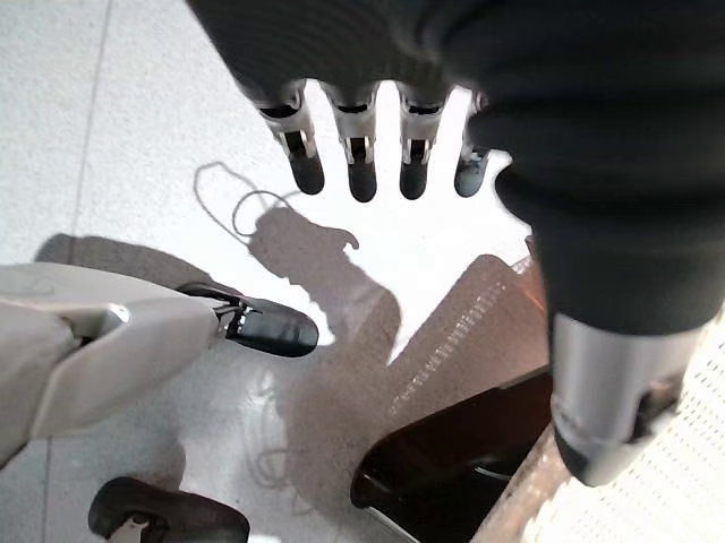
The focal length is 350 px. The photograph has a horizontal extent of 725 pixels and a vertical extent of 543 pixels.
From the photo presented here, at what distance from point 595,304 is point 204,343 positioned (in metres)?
0.355

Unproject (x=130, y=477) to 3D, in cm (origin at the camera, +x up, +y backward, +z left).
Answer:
(-25.0, -47.7, 32.0)

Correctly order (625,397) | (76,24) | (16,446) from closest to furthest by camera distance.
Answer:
1. (625,397)
2. (16,446)
3. (76,24)

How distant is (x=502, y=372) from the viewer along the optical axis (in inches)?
24.16

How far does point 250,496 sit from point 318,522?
0.364ft

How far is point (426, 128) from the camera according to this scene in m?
0.148

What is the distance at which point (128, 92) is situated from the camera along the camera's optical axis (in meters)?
0.483

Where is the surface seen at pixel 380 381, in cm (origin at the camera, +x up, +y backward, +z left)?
(-14.3, -56.3, -1.6)

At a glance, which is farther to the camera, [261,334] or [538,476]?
[261,334]

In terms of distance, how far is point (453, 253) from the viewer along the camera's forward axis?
1.942 ft

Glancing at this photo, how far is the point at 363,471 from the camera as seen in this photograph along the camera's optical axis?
54.0 centimetres

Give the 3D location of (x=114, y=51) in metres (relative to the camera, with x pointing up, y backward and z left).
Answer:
(0.327, -0.479, 0.345)

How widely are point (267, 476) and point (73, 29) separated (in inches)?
26.44

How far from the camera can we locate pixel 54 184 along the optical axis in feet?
1.524

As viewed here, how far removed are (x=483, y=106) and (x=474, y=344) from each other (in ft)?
1.876

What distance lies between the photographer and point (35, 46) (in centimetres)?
45.6

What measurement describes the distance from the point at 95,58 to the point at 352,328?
0.511m

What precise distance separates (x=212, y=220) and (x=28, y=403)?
367 mm

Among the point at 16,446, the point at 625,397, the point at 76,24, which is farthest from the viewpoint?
the point at 76,24

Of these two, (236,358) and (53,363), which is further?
(236,358)

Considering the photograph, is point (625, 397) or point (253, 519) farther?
point (253, 519)

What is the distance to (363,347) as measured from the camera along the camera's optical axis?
55.7 cm

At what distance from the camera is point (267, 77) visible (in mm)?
85
